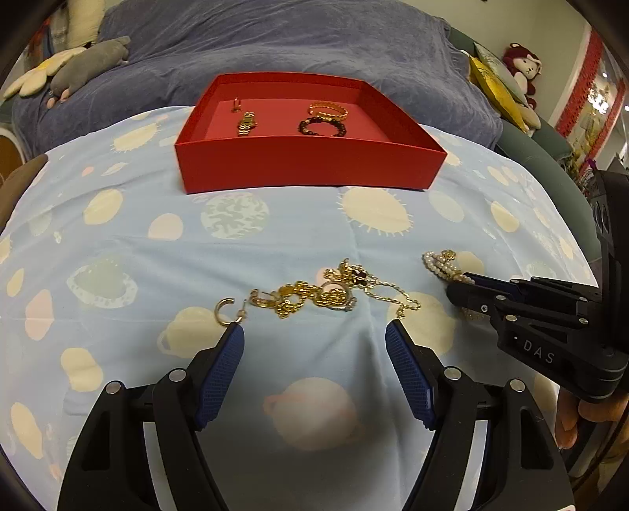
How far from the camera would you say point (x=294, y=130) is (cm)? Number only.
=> 26.3
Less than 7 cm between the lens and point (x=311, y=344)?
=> Nope.
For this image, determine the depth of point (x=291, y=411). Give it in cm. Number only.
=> 10.7
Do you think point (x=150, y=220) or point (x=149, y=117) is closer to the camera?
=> point (x=150, y=220)
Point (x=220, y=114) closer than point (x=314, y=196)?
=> Nope.
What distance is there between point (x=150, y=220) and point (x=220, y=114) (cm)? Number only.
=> 20.3
